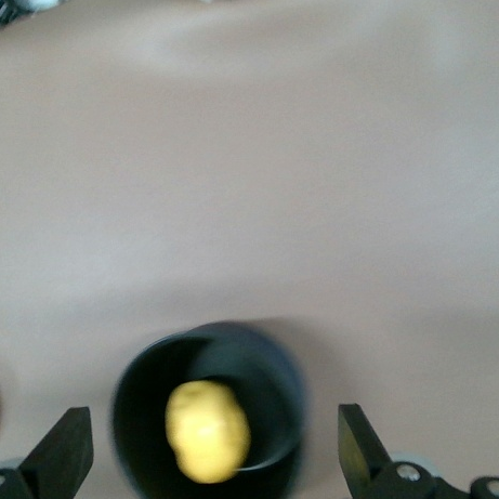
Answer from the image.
How much lateral travel brings the tool tip in line with the pot at (138, 424)?
Answer:
8.5 centimetres left
How much more must the gripper move forward for its fingers to be level with the pot at (138, 424)?
Answer:
around 21.5 centimetres
